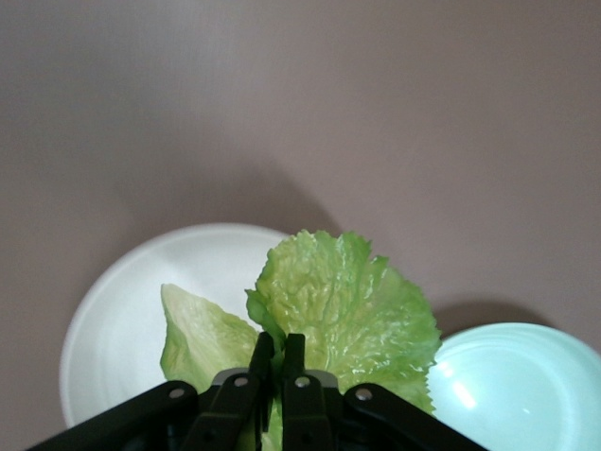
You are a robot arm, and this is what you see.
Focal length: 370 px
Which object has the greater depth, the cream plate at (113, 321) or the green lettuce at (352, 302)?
The cream plate.

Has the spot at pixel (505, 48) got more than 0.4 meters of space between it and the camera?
No.

